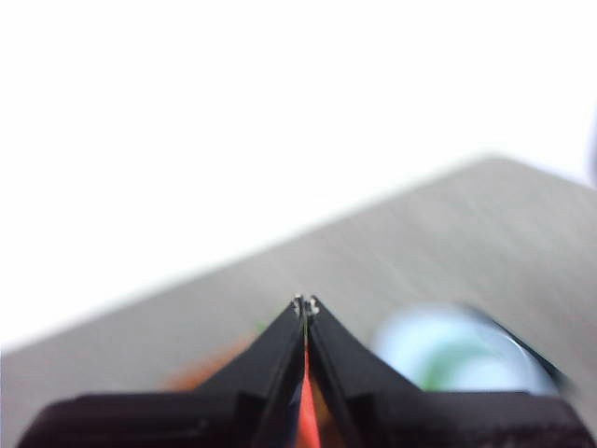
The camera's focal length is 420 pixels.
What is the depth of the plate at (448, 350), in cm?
58.3
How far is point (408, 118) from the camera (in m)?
0.945
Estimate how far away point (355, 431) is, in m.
0.066
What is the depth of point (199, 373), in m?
0.552
